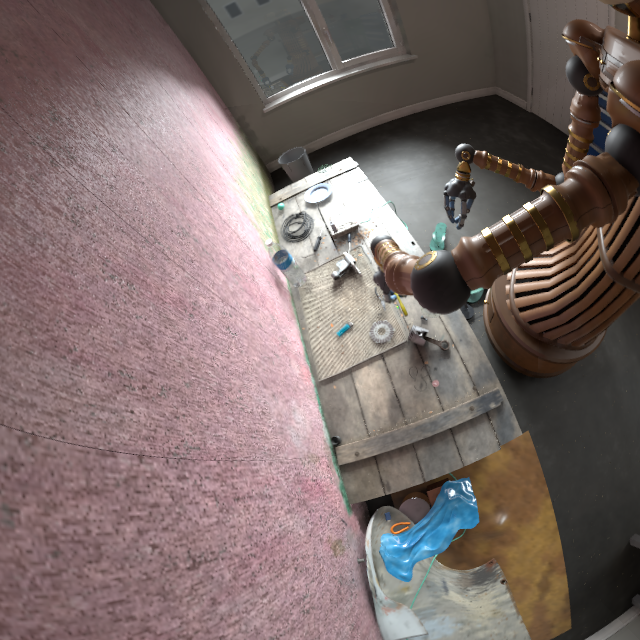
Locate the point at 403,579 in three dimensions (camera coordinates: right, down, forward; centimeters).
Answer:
(31.4, 97.5, 69.5)

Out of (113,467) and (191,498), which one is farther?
(191,498)

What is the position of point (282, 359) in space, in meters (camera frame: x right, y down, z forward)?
(-0.126, 0.132, 0.925)

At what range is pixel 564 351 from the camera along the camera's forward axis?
77.2 centimetres

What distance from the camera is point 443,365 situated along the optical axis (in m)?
0.99

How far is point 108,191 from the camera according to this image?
15.22 inches

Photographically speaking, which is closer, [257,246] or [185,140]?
[185,140]

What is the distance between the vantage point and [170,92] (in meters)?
0.79

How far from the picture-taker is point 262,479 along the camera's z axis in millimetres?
517

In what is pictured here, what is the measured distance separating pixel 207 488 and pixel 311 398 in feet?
2.22

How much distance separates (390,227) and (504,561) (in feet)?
5.64

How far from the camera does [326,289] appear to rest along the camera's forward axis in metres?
1.32

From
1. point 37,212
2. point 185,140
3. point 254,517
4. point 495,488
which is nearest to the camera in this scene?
point 37,212

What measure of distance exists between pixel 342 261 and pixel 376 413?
71.7 cm

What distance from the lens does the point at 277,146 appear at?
88.82 inches

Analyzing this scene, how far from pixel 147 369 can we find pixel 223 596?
0.38 meters

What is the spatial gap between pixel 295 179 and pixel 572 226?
218.3cm

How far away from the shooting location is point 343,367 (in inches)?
44.54

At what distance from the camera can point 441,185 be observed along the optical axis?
1652mm

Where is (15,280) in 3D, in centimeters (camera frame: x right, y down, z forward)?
(-36.0, -4.7, 18.6)

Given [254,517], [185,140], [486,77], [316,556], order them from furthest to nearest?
[486,77]
[185,140]
[316,556]
[254,517]

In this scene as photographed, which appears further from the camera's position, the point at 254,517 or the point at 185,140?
the point at 185,140

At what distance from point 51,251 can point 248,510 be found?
53.6 cm
